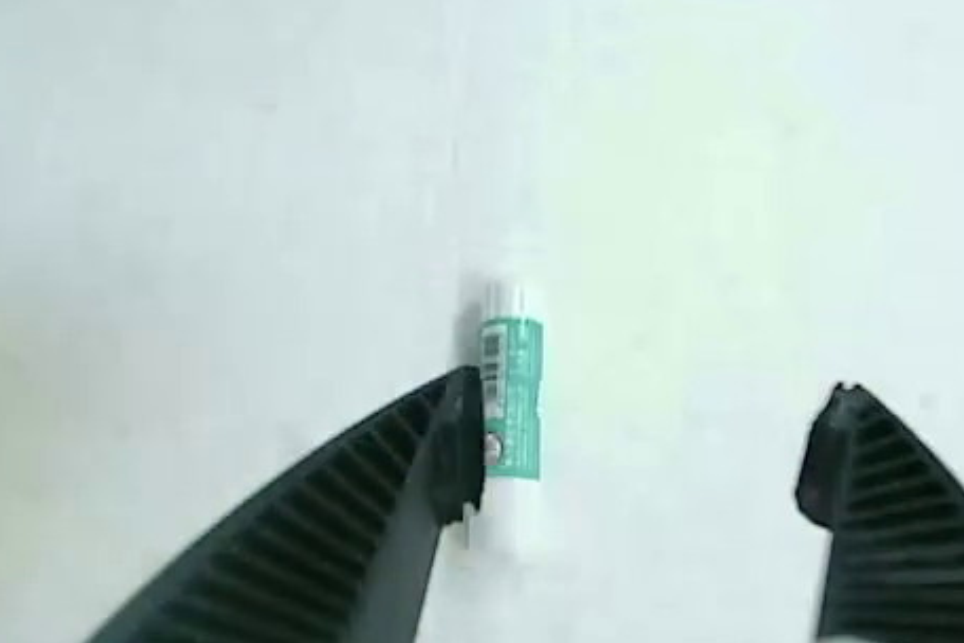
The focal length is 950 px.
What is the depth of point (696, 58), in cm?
38.6
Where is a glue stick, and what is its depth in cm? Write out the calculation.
Pixel: (514, 417)
Edges: (508, 554), (514, 284)
Apparent span = √((514 − 508)² + (554 − 284)²) = 270 px
Real span ≈ 8.6 cm
Depth = focal length × real span ÷ apparent span = 950 × 8.6 ÷ 270 = 30.3 cm
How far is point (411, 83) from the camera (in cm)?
35.1
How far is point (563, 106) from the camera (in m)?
0.362
